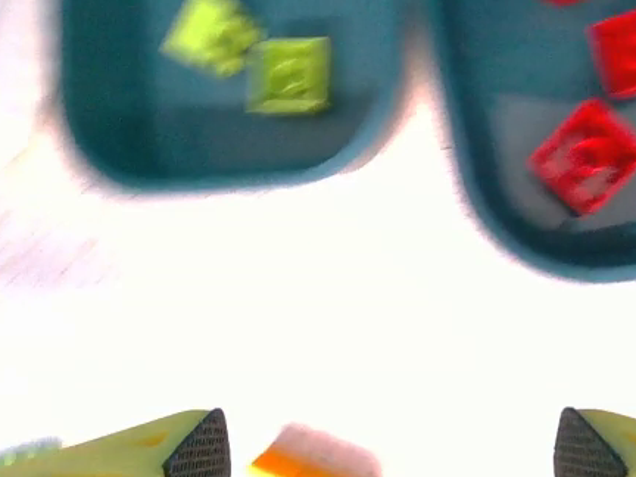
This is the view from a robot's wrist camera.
1. With y measured downward from the top of the image, whose center has the lower y number, the orange lego at (311,461) or the red two-by-four brick at (592,155)?
the red two-by-four brick
2. Suppose a robot must pull the red two-by-four brick at (592,155), not push it, so it ends up further off-centre in the image. Which side of the red two-by-four brick at (592,155) should the gripper hold, right or left?
right
3. Scanning this photo from top to bottom, which of the orange lego at (311,461) or the small green studded brick at (290,66) do you reach last?
the orange lego
4. Which of the small green studded brick at (290,66) or the red two-by-four brick at (592,155) has the larger y coordinate if y increases upward in the image?
the small green studded brick
